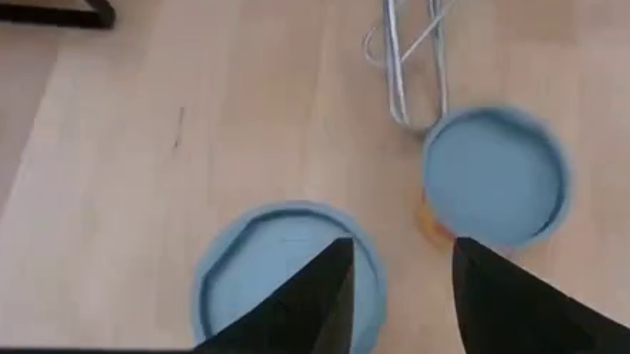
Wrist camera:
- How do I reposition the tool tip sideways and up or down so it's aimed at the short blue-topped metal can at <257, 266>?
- Jog 0.044 meters to the left and 0.027 meters down.
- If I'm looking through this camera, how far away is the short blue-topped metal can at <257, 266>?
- Maybe 0.157 meters.
